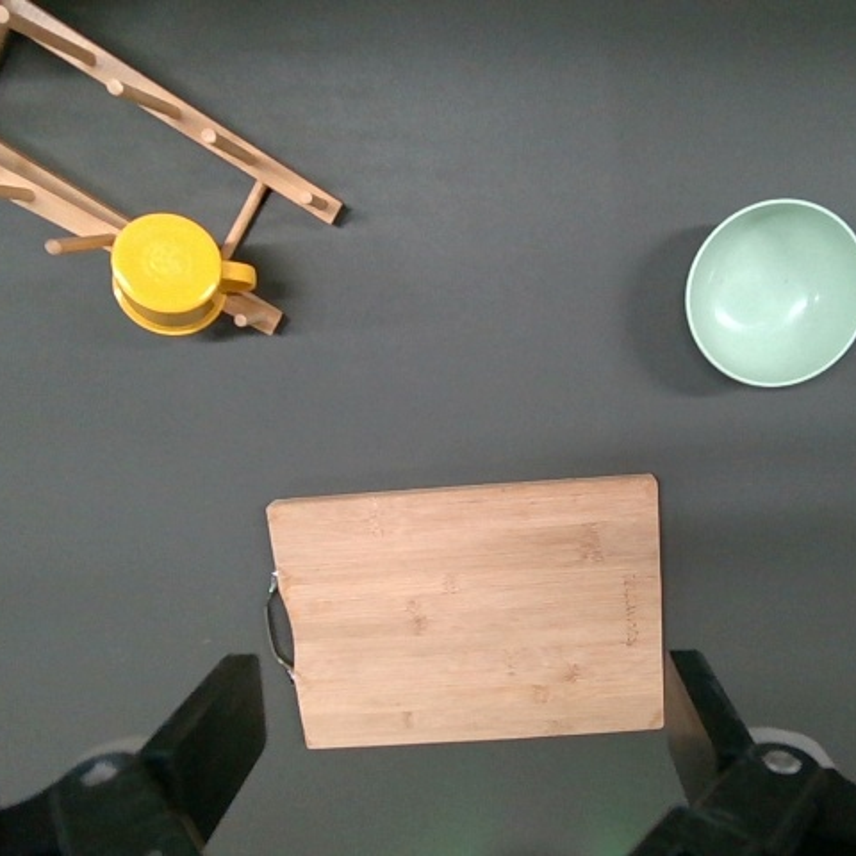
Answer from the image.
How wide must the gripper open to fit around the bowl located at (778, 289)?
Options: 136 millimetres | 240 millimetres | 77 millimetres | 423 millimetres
136 millimetres
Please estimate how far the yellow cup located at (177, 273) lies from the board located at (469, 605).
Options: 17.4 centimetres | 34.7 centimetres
34.7 centimetres
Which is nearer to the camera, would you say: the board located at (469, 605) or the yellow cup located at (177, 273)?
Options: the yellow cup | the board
the yellow cup
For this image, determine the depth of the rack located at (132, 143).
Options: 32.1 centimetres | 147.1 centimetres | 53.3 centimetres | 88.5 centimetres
53.3 centimetres
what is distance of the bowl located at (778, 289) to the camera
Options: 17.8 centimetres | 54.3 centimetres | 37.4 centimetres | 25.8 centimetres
54.3 centimetres
